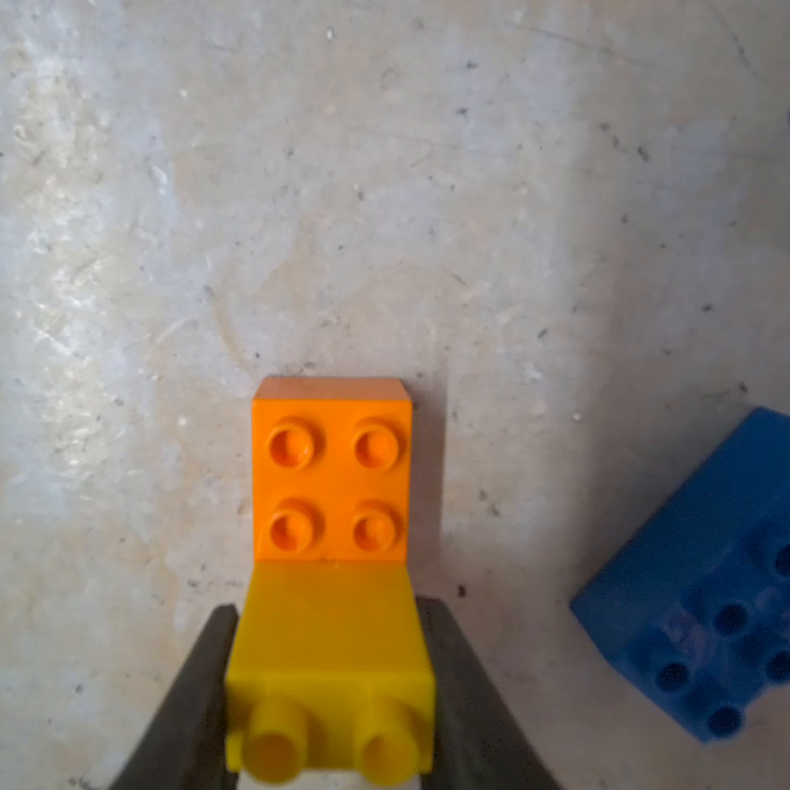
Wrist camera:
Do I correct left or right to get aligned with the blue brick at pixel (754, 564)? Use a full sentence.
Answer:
To grasp the blue brick at pixel (754, 564), the jaws have to slide right.
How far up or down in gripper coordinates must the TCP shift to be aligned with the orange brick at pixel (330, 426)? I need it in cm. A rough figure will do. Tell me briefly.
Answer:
Go 3 centimetres up.
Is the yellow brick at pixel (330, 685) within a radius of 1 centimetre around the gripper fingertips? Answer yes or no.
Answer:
No.
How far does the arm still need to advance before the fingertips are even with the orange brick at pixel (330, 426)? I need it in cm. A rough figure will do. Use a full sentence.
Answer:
Along the gripper's pointing direction, the orange brick at pixel (330, 426) lies ahead of the fingertips by 2 centimetres.
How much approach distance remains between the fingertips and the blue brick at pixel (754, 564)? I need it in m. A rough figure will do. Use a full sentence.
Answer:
The remaining forward travel before the fingers are even with the blue brick at pixel (754, 564) is 0.01 metres.
